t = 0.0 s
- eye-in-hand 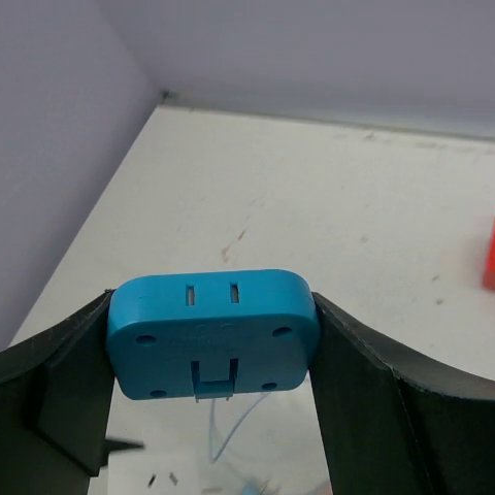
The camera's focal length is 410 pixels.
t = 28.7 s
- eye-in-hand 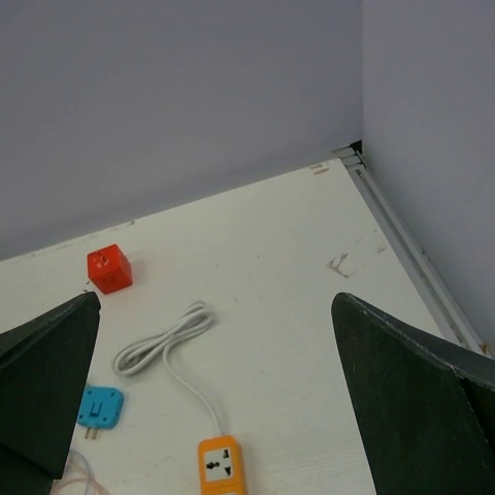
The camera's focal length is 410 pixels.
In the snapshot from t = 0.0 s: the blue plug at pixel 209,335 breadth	2.5 inches
